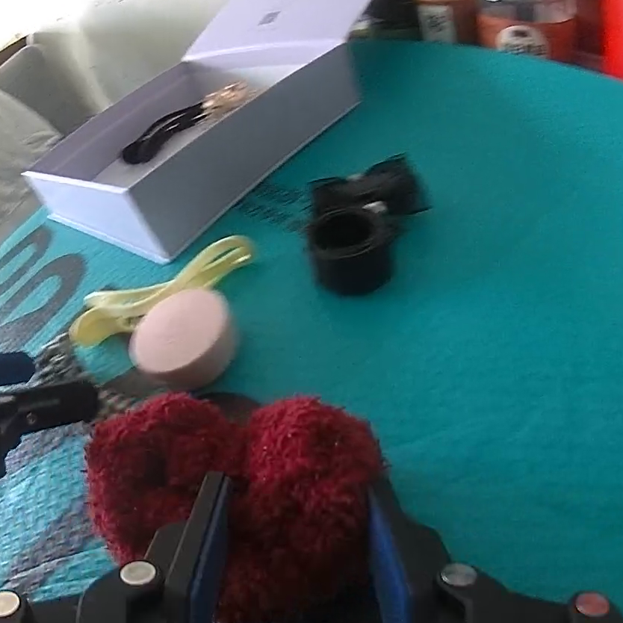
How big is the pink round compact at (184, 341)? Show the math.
Real size ≈ 5.1 cm
Edge pixels: (159, 381), (217, 293)
Size in pixels = √((217 − 159)² + (381 − 293)²) = 105 px
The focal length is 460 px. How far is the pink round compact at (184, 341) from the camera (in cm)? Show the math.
Depth = focal length × real size ÷ size in pixels = 460 × 5.1 ÷ 105 = 22.3 cm
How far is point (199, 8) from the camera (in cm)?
61.6
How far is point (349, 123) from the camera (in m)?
0.333
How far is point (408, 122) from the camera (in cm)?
30.9
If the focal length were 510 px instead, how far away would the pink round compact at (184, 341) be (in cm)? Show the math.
Depth = focal length × real size ÷ size in pixels = 510 × 5.1 ÷ 105 = 24.8 cm
